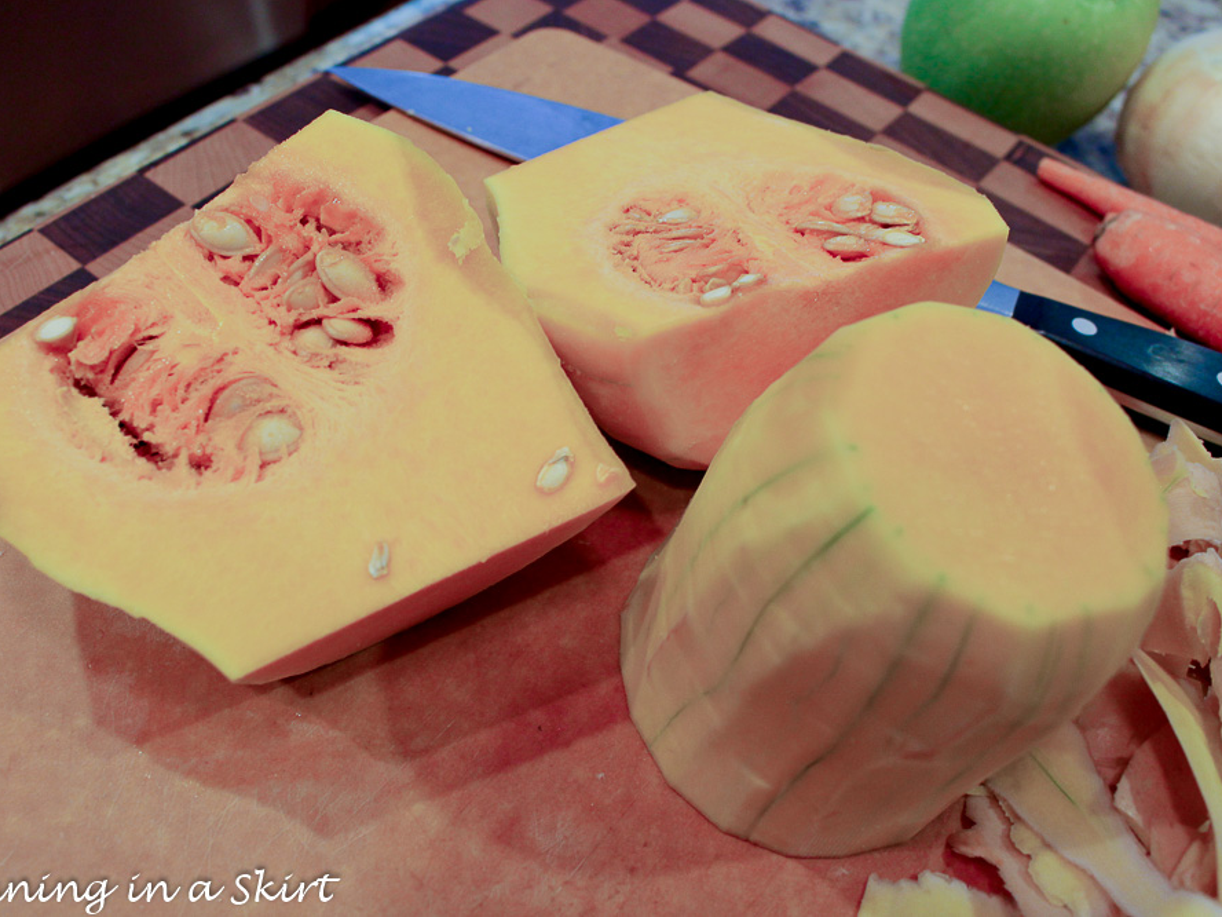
[request] Give your best guess for how wide the peeled squash cylinder at (891, 580) is. [inches] Roughly is fine. Just the number.
[reply] 3
[request] Give your best guess for how wide the squash seed cavity at (213, 384) is. [inches] Roughly is fine. Just the number.
[reply] 2
[request] Quick one: depth of the squash seed cavity at (213, 384), in inches? Roughly is fine. Just the number.
[reply] 9
[request] Now find how far the peeled squash cylinder at (891, 580) is from the halved butternut squash at (286, 416). [inches] Roughly is fine. Just the number.
[reply] 4
[request] how long the squash seed cavity at (213, 384) in real life
[inches] Roughly is fine. Just the number.
[reply] 3
[request] Who's farther from the camera here, the halved butternut squash at (286, 416) or the peeled squash cylinder at (891, 580)?
[reply] halved butternut squash
